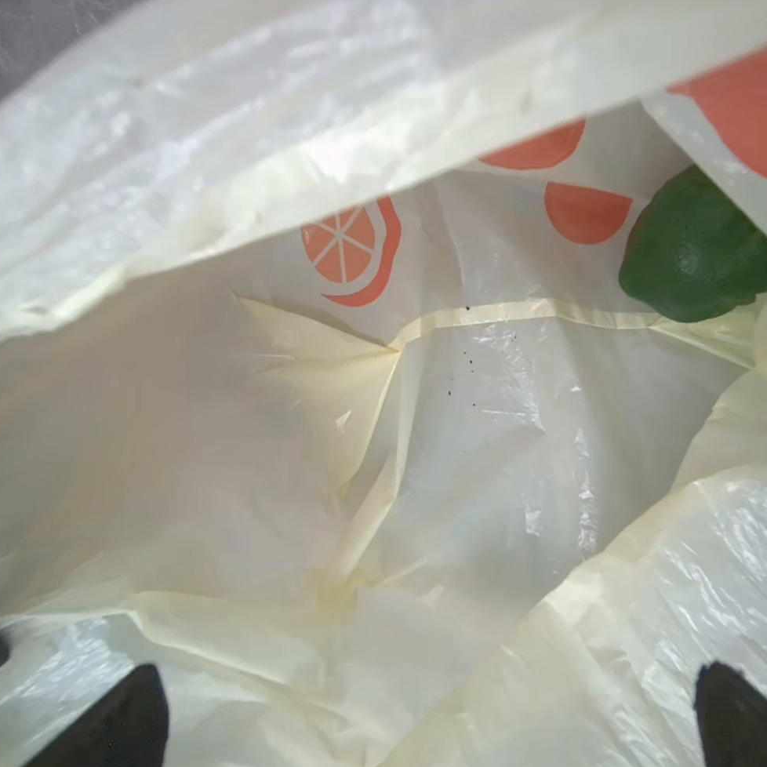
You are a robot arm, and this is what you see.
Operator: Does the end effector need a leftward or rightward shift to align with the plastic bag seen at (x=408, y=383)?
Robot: left
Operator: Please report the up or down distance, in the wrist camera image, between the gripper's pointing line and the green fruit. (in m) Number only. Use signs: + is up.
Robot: 0.032
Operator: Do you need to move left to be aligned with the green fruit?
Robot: no
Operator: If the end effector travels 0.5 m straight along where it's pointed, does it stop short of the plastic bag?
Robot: no
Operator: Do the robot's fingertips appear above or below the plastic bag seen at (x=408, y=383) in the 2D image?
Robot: below
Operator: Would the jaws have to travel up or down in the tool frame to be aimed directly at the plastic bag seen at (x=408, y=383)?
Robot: down
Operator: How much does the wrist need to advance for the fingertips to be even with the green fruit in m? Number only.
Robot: 0.162
